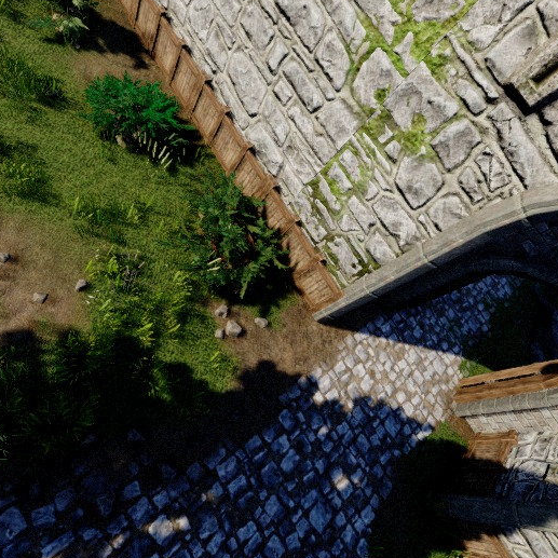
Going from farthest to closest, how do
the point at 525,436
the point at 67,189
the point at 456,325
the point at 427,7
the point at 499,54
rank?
the point at 456,325 > the point at 525,436 > the point at 67,189 > the point at 427,7 > the point at 499,54

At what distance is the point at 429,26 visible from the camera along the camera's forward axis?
4996mm

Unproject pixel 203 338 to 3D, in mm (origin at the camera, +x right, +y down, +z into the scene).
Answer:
(-1465, 1147, 6552)

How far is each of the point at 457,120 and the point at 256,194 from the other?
432cm

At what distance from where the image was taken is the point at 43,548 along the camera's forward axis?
4.21m

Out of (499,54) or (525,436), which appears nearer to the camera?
(499,54)

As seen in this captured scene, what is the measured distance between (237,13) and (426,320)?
9106 mm

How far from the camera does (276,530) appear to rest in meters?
5.80

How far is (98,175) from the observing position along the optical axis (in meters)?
6.82

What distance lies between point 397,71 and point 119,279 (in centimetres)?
564

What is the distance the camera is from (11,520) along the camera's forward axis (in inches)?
164

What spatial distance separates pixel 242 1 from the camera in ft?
22.6

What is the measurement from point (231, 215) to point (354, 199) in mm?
2560

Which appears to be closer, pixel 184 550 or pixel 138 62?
pixel 184 550

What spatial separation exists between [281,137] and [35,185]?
481cm

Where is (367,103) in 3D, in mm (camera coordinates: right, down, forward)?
(1464, -2936, 5923)

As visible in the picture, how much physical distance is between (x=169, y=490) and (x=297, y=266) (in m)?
5.07

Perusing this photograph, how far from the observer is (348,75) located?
5.98 meters

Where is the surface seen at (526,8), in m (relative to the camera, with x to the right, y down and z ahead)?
(2.89, -3.18, 4.28)

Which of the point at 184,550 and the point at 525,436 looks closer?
the point at 184,550

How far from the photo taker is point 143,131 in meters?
7.51

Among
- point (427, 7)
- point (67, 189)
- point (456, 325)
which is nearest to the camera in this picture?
point (427, 7)

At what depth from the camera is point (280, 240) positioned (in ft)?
26.9
